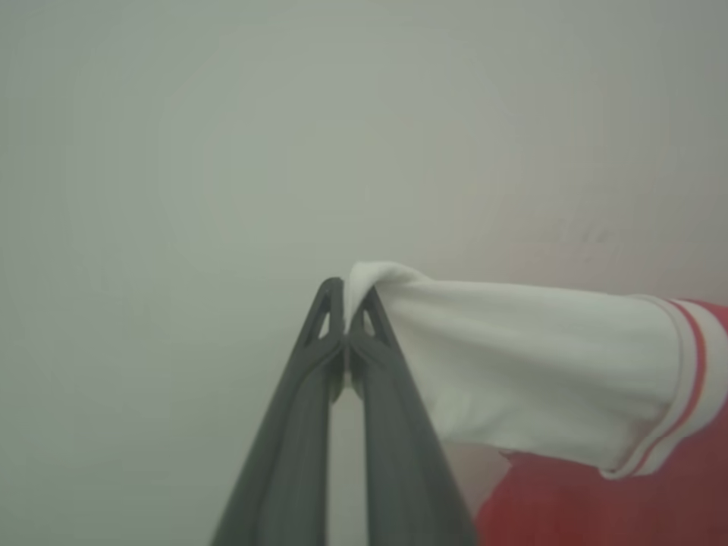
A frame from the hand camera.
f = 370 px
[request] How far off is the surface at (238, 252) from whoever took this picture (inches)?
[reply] That's 9.7 inches.
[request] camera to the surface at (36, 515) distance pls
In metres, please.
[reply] 0.306 metres.
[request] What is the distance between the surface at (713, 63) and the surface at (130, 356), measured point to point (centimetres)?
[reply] It's about 46.1 centimetres.
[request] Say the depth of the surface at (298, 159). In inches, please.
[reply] Its depth is about 9.1 inches.
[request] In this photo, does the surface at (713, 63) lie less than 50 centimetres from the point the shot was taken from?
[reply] yes
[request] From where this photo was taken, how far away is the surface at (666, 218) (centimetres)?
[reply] Maybe 24.8 centimetres.
